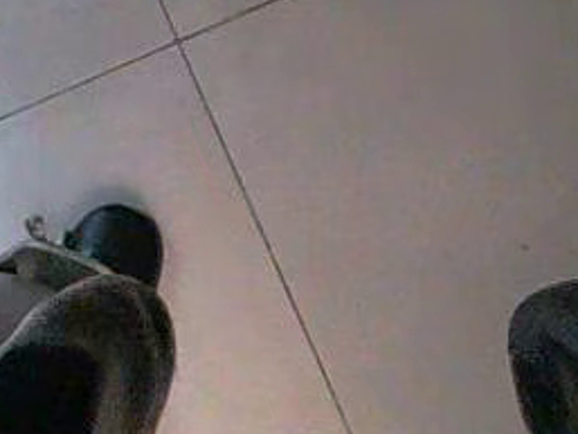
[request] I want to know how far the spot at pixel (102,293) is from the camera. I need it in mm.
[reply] around 94 mm
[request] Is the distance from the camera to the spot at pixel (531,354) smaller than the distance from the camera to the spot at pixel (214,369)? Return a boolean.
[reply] true
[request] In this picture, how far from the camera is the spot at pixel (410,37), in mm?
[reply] around 642 mm
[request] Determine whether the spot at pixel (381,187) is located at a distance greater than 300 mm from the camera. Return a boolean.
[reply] true
